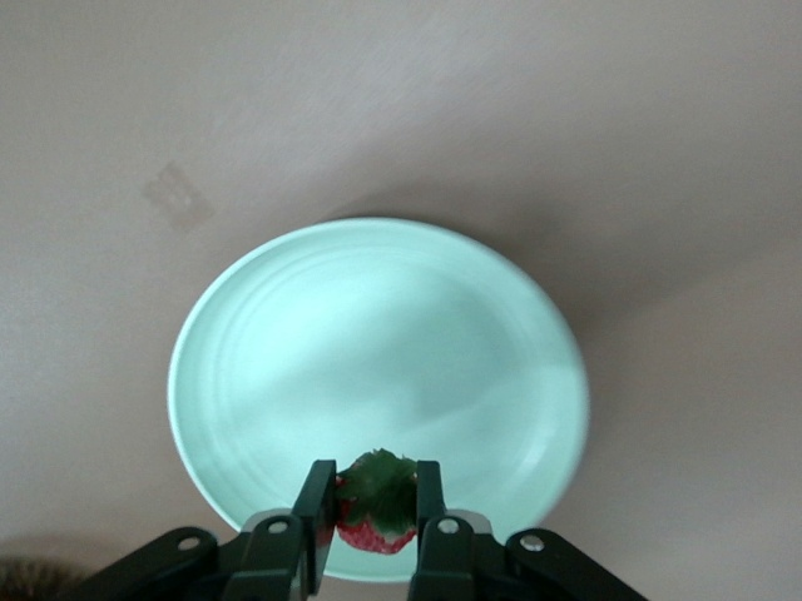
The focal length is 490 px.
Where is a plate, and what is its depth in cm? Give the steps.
Position in the image: (355, 337)
Edge pixels: (170, 367), (586, 386)
Span in pixels = sqrt((586 - 170)^2 + (386 - 367)^2) = 416 px
Real span ≈ 19.6 cm
Depth = focal length * real span / span in pixels = 490 * 19.6 / 416 = 23.1 cm
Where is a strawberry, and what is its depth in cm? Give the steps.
Position in the image: (377, 488)
Edge pixels: (374, 551), (377, 451)
Span in pixels = sqrt((377 - 374)^2 + (551 - 451)^2) = 100 px
Real span ≈ 3.0 cm
Depth = focal length * real span / span in pixels = 490 * 3.0 / 100 = 14.7 cm
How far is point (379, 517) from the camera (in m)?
0.147
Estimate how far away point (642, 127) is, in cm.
21.3
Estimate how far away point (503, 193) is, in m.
0.224
